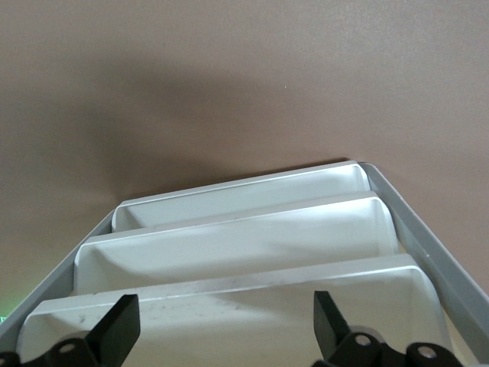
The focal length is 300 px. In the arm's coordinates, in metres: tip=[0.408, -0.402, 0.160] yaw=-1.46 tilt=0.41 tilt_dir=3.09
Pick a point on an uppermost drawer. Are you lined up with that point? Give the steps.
Uppermost drawer: pixel (229, 313)
Spot straight below the gripper: (230, 286)
Error right in the image ≈ -0.001 m
Error up in the image ≈ -0.019 m
Image right, in the arm's axes = (cos(yaw), sin(yaw)) = (cos(-1.46), sin(-1.46)) = (0.111, -0.994)
Image up, in the arm's axes = (-sin(yaw), cos(yaw)) = (0.994, 0.111)
Move = error right × image right + error up × image up = -0.001 × (0.111, -0.994) + (-0.019) × (0.994, 0.111) = (-0.019, -0.001) m
New position = tip + move = (0.408, -0.402) + (-0.019, -0.001) = (0.389, -0.403) m
Length of the move = √((-0.019)² + (-0.001)²) = 0.019 m
Lined up (within 0.02 m)? 0.019 < 0.02, so yes
